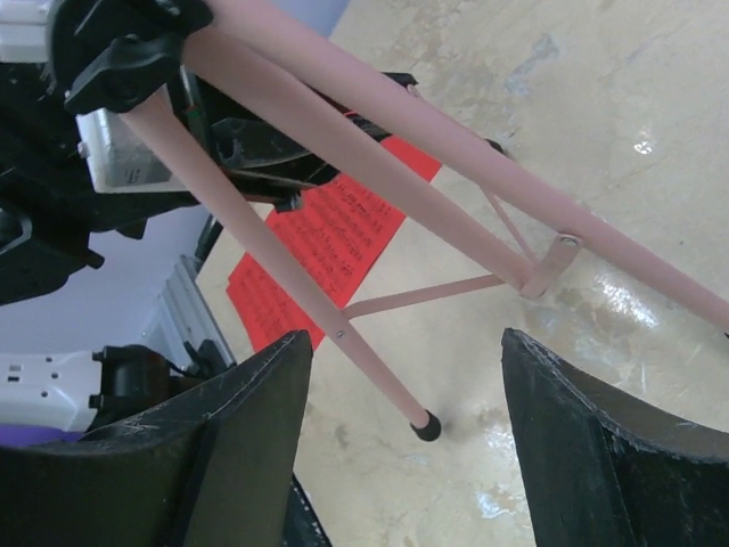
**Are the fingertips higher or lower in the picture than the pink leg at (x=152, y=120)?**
Lower.

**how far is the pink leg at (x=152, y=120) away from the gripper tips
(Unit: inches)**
4.3 inches.

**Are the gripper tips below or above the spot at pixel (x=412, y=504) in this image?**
Above.

